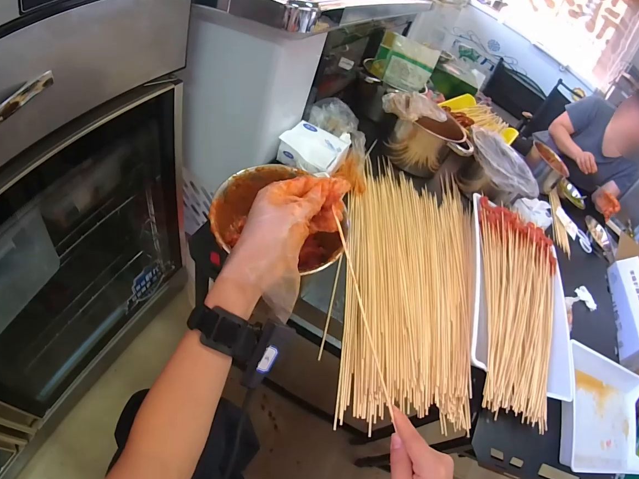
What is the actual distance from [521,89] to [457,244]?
6.847 feet

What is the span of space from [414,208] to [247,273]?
423 mm

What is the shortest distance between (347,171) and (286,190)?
0.308 metres

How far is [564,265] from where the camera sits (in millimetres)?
713

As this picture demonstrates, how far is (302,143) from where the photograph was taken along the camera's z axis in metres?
0.567

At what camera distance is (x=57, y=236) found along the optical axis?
0.513 m

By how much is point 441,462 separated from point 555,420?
15.21 inches

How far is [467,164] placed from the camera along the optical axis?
0.704m

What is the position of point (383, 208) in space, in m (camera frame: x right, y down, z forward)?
(0.113, -0.056, 0.593)

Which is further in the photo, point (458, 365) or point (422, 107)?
point (422, 107)

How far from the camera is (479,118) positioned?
0.998 metres

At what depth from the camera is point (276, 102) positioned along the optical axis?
50.1cm

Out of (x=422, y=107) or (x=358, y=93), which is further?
(x=358, y=93)

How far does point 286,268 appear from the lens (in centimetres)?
29.6

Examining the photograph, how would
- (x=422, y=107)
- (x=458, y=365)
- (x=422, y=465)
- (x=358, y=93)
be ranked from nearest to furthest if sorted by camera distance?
(x=422, y=465), (x=458, y=365), (x=422, y=107), (x=358, y=93)

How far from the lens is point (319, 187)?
331 mm

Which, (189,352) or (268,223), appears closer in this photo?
(189,352)

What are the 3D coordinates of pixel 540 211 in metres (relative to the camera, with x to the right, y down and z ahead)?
(0.540, -0.072, 0.698)

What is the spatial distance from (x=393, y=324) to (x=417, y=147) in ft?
1.297

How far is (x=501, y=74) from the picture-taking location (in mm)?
1909

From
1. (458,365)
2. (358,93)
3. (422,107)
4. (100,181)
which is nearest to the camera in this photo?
(458,365)

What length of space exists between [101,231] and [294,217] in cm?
69.1

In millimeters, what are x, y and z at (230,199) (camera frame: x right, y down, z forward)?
(-106, -49, 397)
